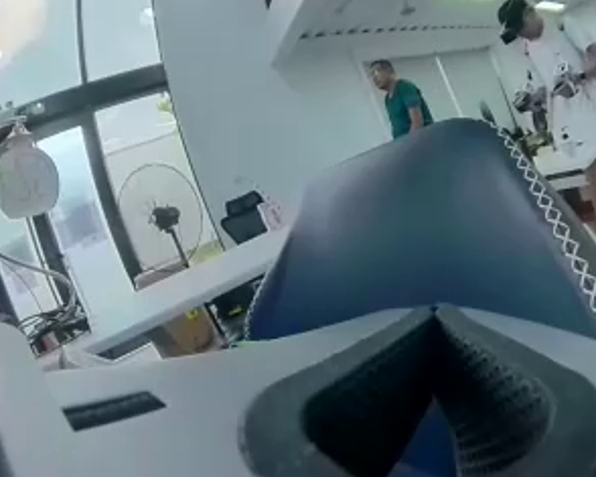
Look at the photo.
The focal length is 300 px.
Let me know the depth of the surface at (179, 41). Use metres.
around 3.27m
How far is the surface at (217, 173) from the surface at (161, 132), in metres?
around 0.85m
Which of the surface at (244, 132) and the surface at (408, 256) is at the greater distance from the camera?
the surface at (244, 132)
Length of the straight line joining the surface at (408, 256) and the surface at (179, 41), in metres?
around 4.03m
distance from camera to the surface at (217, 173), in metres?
around 3.51m
